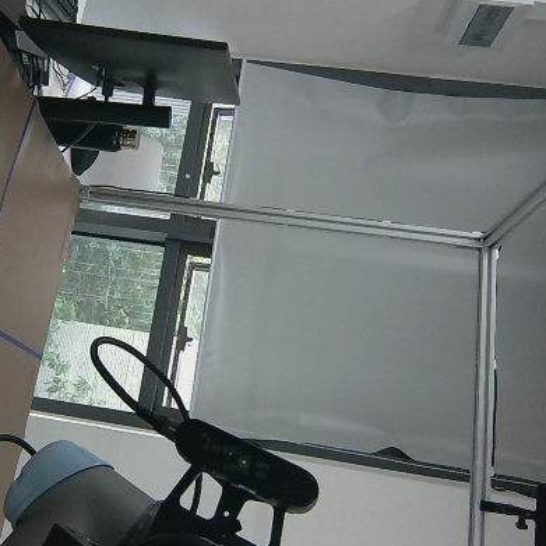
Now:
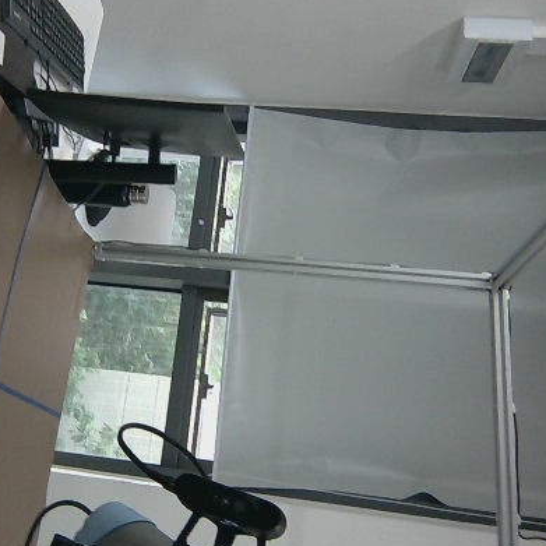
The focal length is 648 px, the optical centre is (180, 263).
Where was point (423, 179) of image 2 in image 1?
[413, 142]
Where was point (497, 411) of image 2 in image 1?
[479, 368]
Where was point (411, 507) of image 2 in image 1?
[380, 461]
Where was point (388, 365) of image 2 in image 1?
[367, 325]
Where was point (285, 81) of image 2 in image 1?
[281, 34]
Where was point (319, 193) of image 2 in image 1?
[308, 151]
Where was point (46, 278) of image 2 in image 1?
[32, 218]
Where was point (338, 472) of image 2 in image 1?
[312, 428]
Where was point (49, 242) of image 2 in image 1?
[36, 181]
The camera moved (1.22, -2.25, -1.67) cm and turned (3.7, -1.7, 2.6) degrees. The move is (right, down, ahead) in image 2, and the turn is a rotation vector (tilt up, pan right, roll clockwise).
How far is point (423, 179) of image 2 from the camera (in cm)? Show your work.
In image 1: (413, 142)
Lens distortion: small
Corrected for the turn = (413, 142) rotated by (-3.7, 1.7, -2.6) degrees = (428, 173)
Parallax in y = 173 - 179 = -6 px, too small to triangulate
Depth ≈ 293.8 cm
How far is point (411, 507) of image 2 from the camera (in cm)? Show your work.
In image 1: (380, 461)
Lens distortion: small
Corrected for the turn = (380, 461) rotated by (-3.7, 1.7, -2.6) degrees = (416, 500)
Parallax in y = 500 - 507 = -7 px, too small to triangulate
Depth ≈ 240.4 cm
